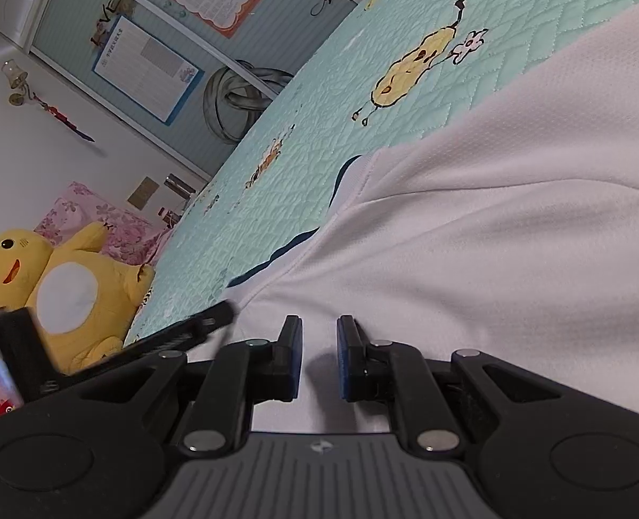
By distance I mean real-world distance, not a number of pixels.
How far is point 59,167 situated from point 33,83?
0.662 m

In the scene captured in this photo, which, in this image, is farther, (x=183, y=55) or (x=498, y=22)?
(x=183, y=55)

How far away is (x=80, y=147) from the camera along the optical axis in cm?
176.8

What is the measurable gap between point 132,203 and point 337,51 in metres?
1.569

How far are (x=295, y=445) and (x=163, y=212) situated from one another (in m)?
1.917

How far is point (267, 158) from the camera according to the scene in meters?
0.576

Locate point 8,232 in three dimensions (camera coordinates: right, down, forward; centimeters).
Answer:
(-99.5, -6.4, 98.2)

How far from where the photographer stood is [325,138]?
0.351m

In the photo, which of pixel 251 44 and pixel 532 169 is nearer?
pixel 532 169

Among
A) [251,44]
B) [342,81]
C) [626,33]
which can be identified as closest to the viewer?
[626,33]

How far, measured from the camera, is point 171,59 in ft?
5.985

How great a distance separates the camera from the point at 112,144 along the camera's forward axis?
6.368 ft

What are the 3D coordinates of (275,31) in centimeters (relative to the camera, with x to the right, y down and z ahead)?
(-22.3, -111.7, 171.8)

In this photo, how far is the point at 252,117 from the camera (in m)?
2.032

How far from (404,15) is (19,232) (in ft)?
4.082

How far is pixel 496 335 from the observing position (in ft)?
0.308

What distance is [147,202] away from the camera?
1.826m

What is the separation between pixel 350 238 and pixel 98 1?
231.0cm

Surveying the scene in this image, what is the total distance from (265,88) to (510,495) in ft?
6.914

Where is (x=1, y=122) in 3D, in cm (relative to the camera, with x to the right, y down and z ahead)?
(-161.9, -65.7, 144.4)

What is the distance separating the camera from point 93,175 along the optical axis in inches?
68.87

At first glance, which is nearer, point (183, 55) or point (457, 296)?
point (457, 296)

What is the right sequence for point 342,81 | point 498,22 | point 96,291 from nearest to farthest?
point 498,22 < point 342,81 < point 96,291
